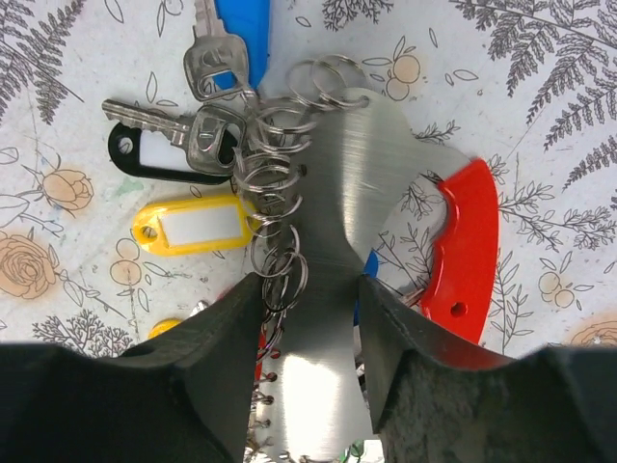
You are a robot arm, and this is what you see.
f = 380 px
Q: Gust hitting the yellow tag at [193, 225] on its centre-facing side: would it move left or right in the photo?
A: left
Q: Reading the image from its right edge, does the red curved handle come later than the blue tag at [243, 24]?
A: no
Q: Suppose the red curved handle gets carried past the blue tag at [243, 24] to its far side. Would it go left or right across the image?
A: left
